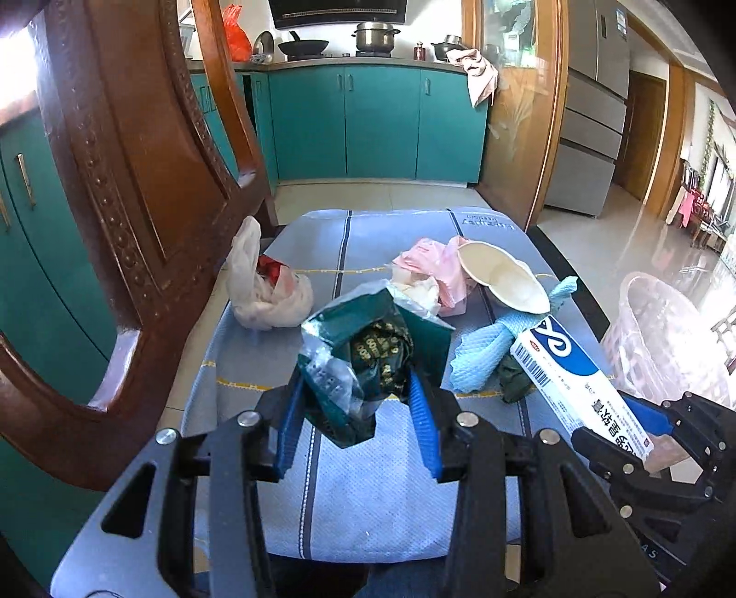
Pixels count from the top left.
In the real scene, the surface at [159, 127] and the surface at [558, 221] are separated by 1.9 m, point to point.
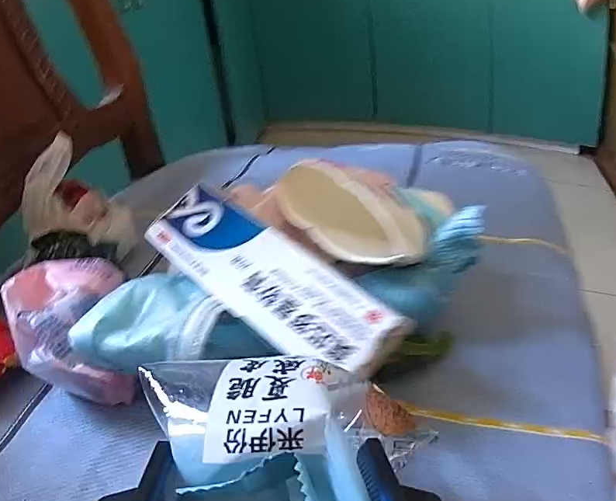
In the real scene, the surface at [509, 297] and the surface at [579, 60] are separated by 1.6 m, point to point.
